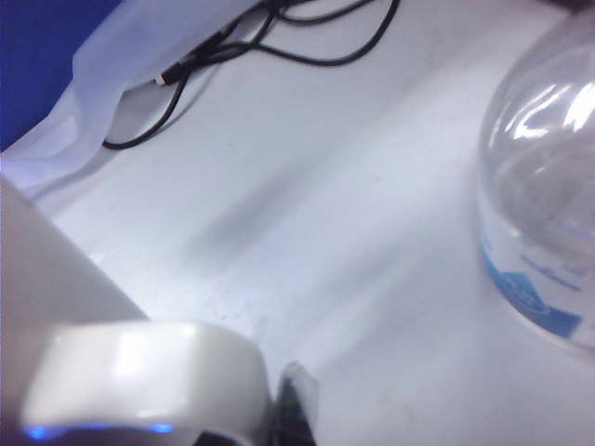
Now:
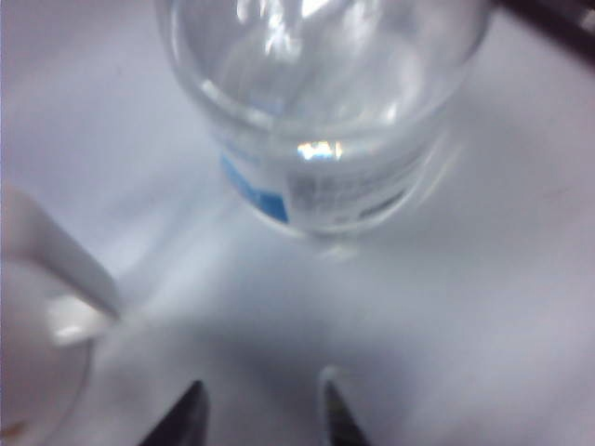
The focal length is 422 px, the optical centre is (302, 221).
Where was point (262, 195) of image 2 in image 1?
[553, 312]
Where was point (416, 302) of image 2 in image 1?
out of view
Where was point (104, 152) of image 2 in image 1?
[366, 247]
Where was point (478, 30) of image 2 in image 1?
out of view
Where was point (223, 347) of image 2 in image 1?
out of view
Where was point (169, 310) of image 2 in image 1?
[432, 405]
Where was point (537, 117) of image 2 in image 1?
out of view
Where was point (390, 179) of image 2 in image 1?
out of view
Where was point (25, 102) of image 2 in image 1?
[300, 202]
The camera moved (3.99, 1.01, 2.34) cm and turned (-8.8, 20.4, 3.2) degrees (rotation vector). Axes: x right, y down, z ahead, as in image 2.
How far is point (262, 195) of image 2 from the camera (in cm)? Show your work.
In image 1: (553, 312)
Lens distortion: small
Corrected for the turn = (553, 312) rotated by (8.8, -20.4, -3.2) degrees = (379, 230)
Disparity in x = 379 - 262 = 117 px
Pixels from centre = 379 - 302 = 77 px
Depth = (focal length · move right - pixels from centre · move ahead) / disparity = (422 · 3.99 - 77 · 2.34) / 117 = (1683.78 - 180.18) / 117 = 1503.6 / 117 = 12.9 cm
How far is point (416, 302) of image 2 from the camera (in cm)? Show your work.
In image 1: out of view, so can't triangulate
Depth ≈ 15.1 cm
